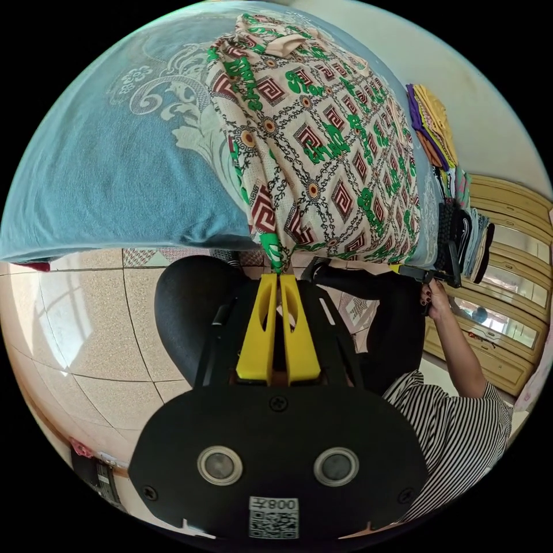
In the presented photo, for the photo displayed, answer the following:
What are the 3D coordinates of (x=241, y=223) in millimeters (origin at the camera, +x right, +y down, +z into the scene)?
(-38, -58, 156)

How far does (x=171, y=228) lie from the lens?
129mm

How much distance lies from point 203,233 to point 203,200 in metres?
0.040

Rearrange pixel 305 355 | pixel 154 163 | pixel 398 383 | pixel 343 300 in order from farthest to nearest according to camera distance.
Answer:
pixel 343 300, pixel 398 383, pixel 154 163, pixel 305 355

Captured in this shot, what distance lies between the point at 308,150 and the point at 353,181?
91mm

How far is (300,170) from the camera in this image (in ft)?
0.510

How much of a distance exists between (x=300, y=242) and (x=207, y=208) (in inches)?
4.77

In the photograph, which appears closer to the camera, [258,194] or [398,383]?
[258,194]

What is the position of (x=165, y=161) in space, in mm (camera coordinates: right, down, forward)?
(-96, -100, 94)

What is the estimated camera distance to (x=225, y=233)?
6.68 inches

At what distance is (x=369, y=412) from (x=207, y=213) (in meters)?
0.173

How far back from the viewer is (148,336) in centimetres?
59.2

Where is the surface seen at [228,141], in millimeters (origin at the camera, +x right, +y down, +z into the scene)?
(-45, -124, 108)

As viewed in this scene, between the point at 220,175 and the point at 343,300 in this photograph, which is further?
the point at 343,300

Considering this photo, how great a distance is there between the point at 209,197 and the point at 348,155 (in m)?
0.214

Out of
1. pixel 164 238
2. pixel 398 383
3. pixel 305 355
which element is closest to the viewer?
pixel 305 355

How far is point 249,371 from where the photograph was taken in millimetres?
61

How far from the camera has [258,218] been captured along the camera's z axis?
0.123 meters

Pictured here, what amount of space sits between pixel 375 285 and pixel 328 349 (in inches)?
23.76

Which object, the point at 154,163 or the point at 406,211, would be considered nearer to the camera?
the point at 154,163

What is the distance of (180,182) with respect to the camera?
0.348 ft

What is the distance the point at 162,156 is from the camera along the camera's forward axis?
91 millimetres

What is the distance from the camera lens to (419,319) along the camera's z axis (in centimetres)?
36.1
